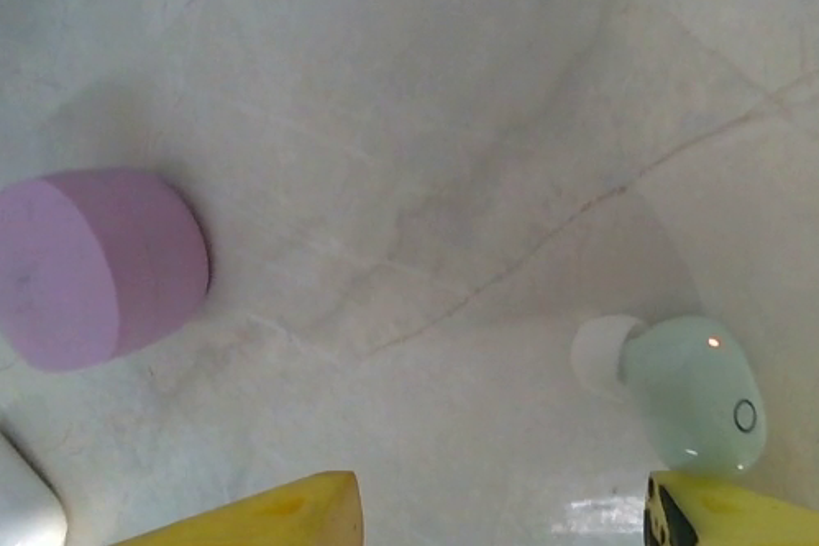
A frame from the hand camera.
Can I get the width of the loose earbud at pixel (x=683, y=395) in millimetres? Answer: 29 mm
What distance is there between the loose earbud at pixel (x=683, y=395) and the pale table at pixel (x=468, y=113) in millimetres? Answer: 52 mm
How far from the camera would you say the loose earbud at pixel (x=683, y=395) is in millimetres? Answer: 90 mm
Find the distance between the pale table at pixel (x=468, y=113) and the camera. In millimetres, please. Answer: 99 mm
